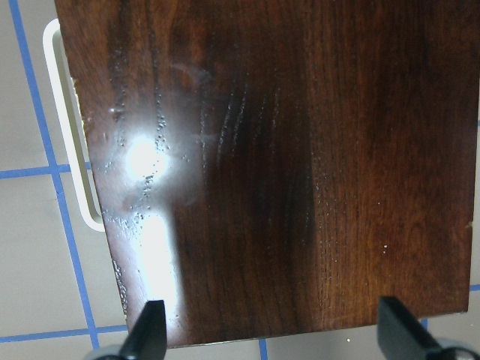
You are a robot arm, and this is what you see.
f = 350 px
I need to point straight at the handle at [61, 80]. How much left/right, how much up/down? No need to be exact. Don't use digits.
Answer: left fifteen centimetres, then up twelve centimetres
How far forward is the handle at [61, 80], measured from the fingertips along where the gripper points? No need to be exact. Don't use digits.
Answer: twelve centimetres
